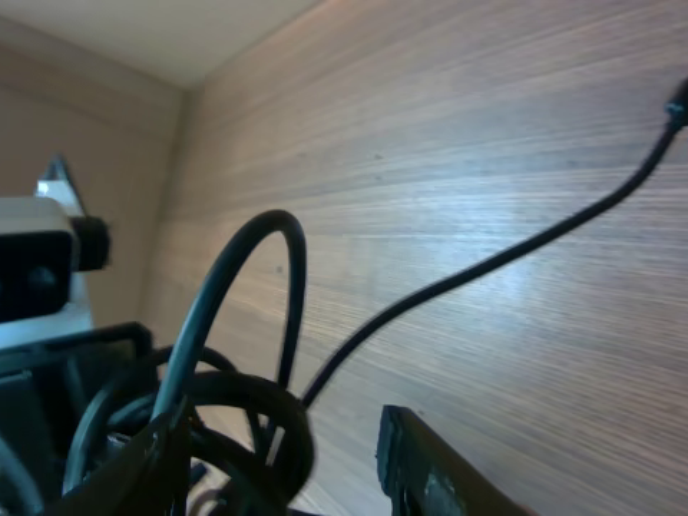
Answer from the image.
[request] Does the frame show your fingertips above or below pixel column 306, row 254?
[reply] below
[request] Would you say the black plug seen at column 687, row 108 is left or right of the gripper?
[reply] right
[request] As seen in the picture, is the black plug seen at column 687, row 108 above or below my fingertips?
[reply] above
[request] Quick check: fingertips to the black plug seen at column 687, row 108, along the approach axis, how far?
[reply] about 16.8 cm
